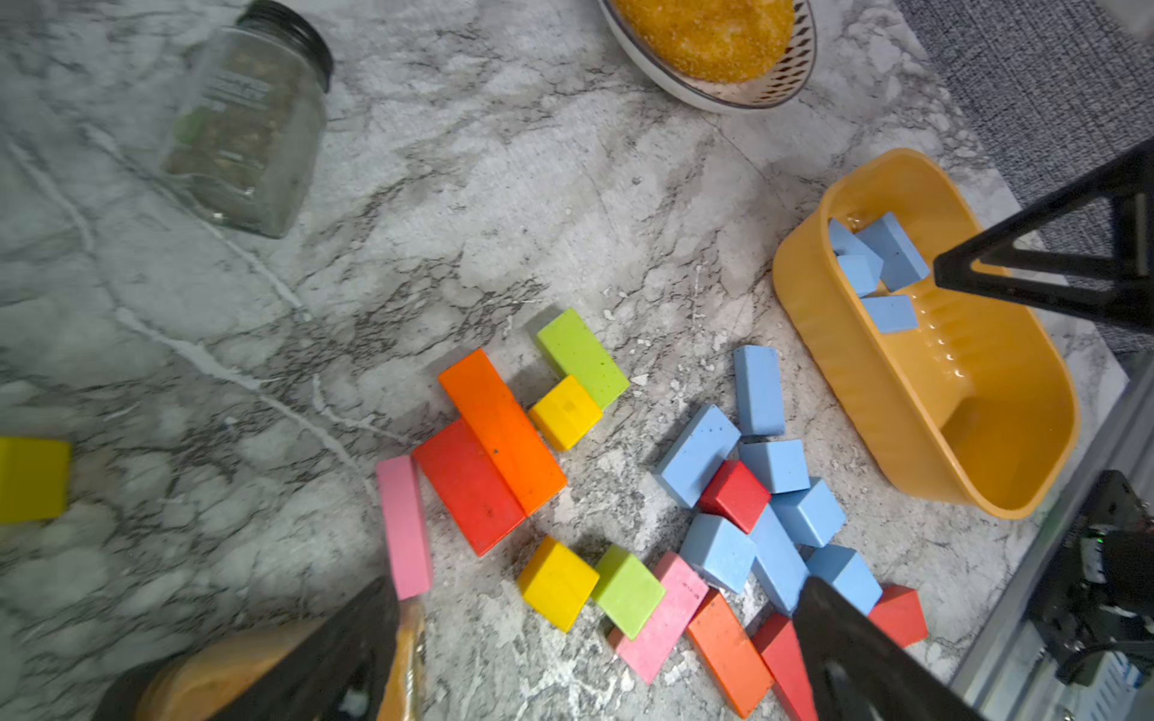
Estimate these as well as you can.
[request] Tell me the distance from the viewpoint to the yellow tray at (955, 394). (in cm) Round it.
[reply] 35 centimeters.
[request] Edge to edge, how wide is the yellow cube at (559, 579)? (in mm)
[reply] 33 millimeters.
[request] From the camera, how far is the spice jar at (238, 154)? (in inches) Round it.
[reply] 7 inches.
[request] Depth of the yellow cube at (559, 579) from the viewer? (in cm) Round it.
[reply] 20 centimeters.
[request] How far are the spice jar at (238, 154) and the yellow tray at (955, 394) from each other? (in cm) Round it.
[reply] 52 centimeters.
